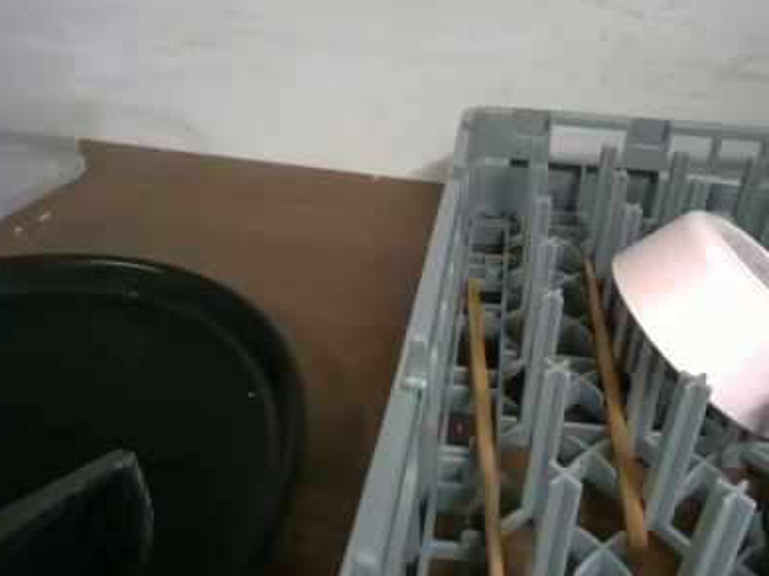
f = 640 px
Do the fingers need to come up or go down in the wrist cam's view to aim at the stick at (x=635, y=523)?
down
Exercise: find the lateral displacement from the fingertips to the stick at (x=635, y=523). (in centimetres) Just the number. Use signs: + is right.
+8.1
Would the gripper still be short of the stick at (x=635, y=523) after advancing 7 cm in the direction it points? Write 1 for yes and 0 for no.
1
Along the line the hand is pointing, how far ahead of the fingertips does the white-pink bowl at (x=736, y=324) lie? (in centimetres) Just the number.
16.8
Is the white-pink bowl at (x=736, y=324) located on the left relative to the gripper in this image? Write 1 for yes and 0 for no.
0
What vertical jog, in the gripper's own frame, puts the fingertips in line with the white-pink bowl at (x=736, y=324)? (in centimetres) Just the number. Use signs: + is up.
-7.2
